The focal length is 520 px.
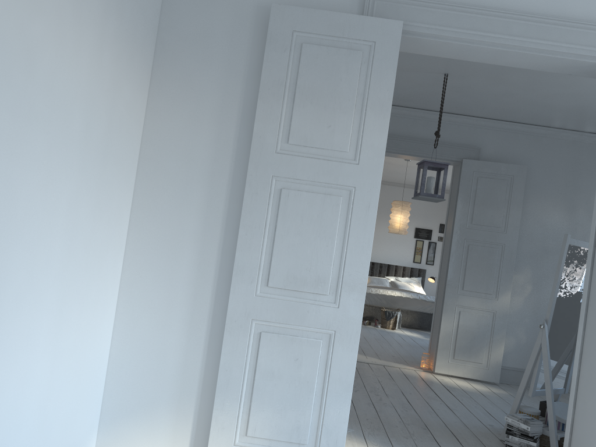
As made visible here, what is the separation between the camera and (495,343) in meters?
5.46

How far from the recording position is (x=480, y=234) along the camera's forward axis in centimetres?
554

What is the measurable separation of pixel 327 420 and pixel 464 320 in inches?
134

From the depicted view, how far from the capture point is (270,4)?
266cm

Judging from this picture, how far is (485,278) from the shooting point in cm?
551

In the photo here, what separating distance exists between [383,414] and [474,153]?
10.2 ft

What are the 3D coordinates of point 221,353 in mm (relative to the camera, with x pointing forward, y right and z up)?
(2544, -377, -592)

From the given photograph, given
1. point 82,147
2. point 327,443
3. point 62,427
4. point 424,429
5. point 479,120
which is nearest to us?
point 82,147

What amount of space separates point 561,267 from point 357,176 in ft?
5.99

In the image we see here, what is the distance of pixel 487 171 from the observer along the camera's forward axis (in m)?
5.56

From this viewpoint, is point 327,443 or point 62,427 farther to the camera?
point 327,443

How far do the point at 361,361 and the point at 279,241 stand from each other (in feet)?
11.4

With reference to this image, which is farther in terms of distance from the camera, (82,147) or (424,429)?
(424,429)

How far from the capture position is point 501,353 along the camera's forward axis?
5445 mm

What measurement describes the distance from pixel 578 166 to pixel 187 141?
4.74 meters

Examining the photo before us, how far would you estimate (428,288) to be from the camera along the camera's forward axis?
11217 mm

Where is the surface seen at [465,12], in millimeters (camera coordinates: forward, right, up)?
(2631, 853, 1124)

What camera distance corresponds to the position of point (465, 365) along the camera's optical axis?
5.50 metres

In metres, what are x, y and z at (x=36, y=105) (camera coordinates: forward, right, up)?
(1.62, -0.82, 0.40)

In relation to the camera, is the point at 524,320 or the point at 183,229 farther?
the point at 524,320

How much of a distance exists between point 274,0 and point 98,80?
1.09 m

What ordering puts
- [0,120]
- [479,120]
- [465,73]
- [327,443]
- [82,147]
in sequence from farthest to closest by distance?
1. [479,120]
2. [465,73]
3. [327,443]
4. [82,147]
5. [0,120]

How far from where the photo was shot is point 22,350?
1.75m
